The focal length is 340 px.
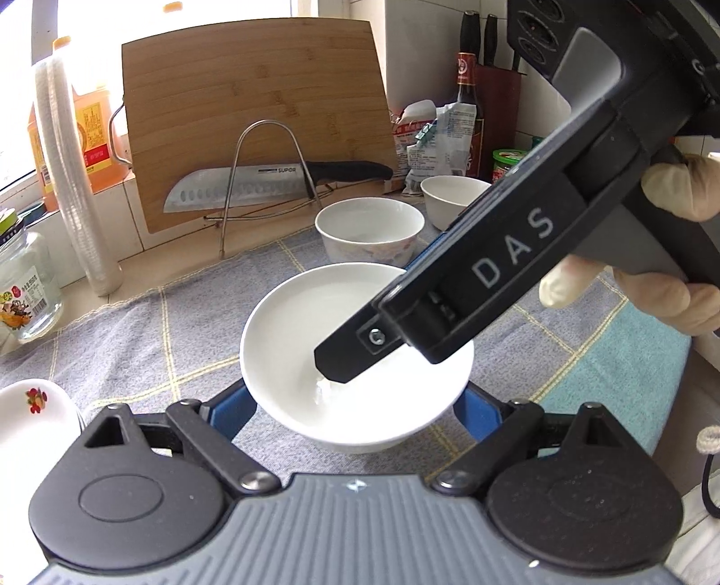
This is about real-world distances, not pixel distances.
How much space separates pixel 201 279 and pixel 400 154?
1.182 feet

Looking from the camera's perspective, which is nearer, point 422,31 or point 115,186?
point 115,186

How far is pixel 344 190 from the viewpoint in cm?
53.7

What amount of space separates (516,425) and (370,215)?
1.054 feet

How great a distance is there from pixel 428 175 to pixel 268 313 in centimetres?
41.6

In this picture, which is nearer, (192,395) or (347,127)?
(192,395)

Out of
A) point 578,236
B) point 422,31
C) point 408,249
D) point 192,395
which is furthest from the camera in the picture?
point 422,31

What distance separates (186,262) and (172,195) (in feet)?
0.292

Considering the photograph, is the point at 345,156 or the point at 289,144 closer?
the point at 289,144

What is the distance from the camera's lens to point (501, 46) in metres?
0.468

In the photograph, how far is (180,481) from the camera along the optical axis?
0.177ft

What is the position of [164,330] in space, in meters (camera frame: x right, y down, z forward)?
(-0.183, 0.027, 0.283)

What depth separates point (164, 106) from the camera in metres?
0.292

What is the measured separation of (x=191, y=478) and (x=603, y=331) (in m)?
0.349

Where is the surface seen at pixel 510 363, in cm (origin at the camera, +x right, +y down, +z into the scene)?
(12.4, 4.9, 24.5)

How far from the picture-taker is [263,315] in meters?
0.164

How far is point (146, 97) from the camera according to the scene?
0.276 metres

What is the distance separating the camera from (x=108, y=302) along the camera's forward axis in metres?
0.324

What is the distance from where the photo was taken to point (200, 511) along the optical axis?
0.047 meters

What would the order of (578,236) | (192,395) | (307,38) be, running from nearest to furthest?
1. (578,236)
2. (192,395)
3. (307,38)

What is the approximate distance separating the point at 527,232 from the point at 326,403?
0.129 metres

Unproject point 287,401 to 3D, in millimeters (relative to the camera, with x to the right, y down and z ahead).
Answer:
(-31, 45, 147)

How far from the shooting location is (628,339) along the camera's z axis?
0.829ft
